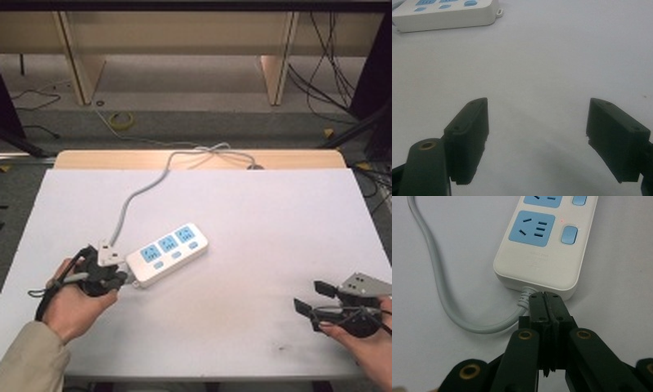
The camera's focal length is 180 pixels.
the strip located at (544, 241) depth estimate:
148 millimeters
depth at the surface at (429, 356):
159 millimeters
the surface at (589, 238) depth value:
175 millimeters
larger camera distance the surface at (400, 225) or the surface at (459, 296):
the surface at (400, 225)
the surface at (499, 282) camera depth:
173 millimeters
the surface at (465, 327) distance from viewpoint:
154 millimeters
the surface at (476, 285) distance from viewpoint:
176 millimeters
